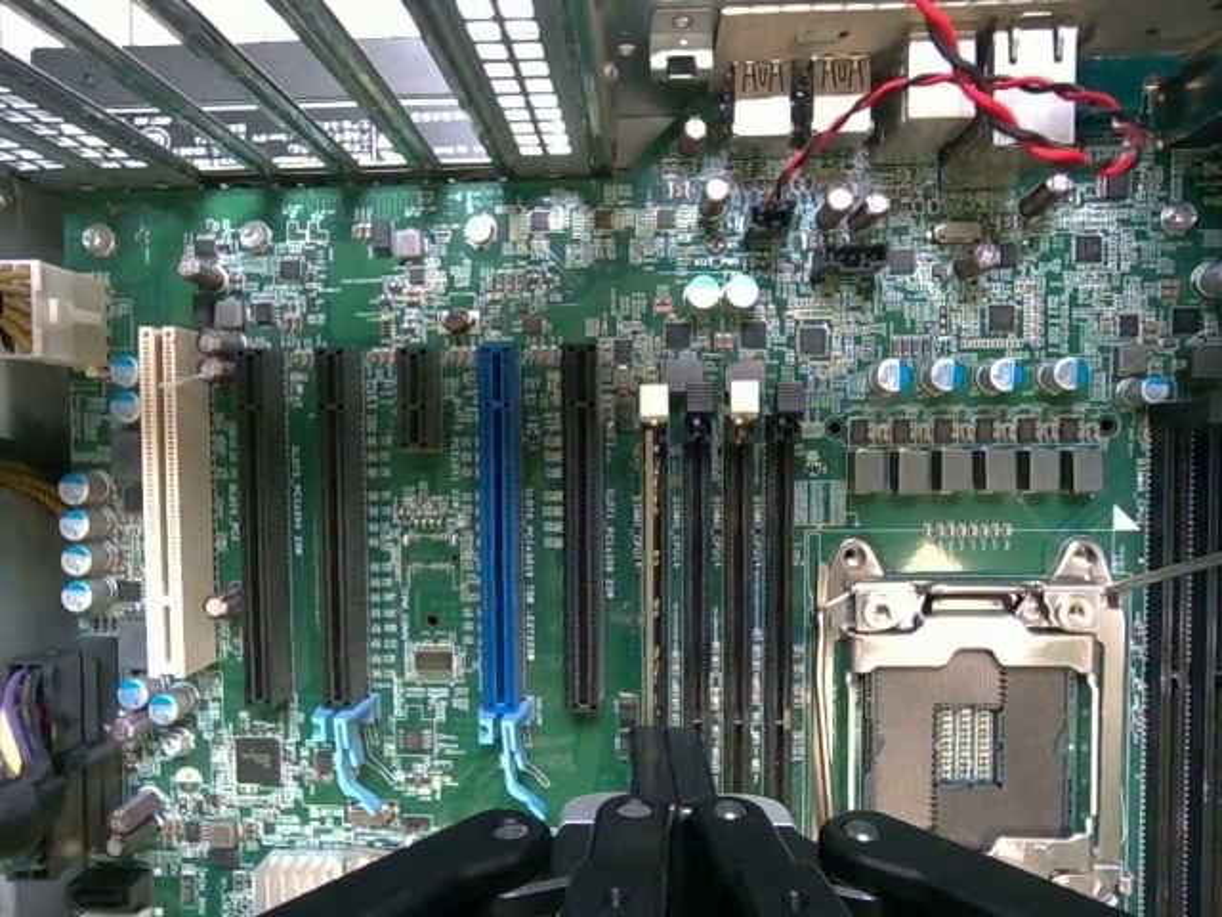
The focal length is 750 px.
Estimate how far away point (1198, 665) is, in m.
0.18
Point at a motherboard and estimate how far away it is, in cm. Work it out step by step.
Pixel: (503, 476)
Endpoints: (65, 530), (1146, 527)
Span in the image = √((1146 - 65)² + (530 - 527)²) = 1081 px
True span ≈ 27.1 cm
Distance = focal length × true span / span in the image = 750 × 27.1 / 1081 = 18.8 cm
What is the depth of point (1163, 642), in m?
0.18
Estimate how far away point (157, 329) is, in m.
0.18
